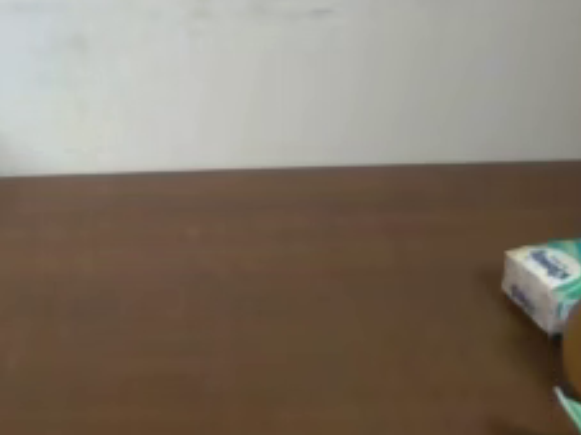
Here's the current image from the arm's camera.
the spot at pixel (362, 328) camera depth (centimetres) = 44.2
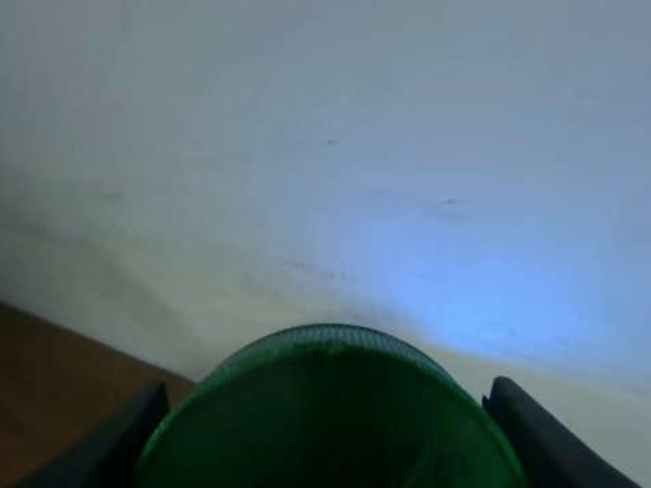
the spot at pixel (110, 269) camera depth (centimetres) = 40.9
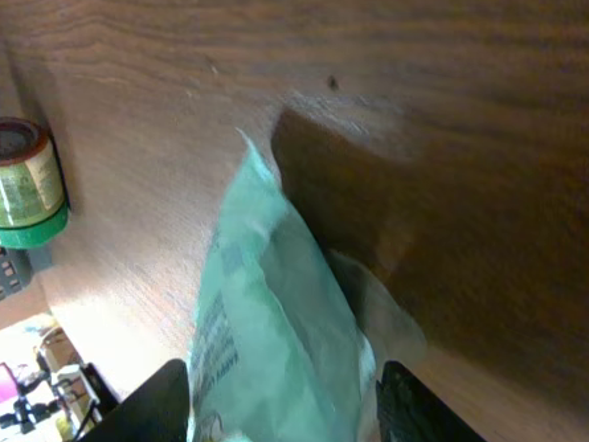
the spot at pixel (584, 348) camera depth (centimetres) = 7.5
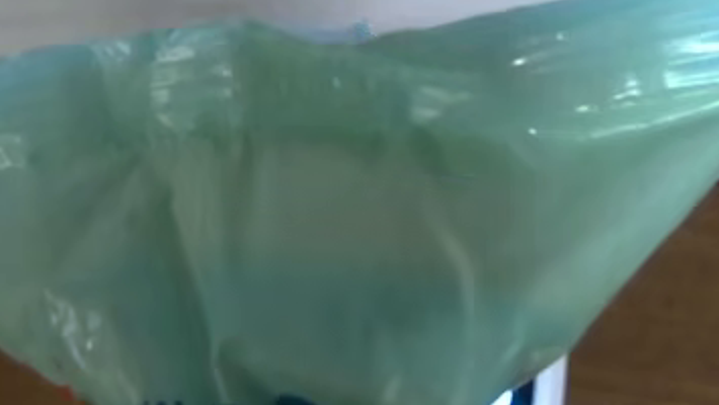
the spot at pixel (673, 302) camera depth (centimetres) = 25.3
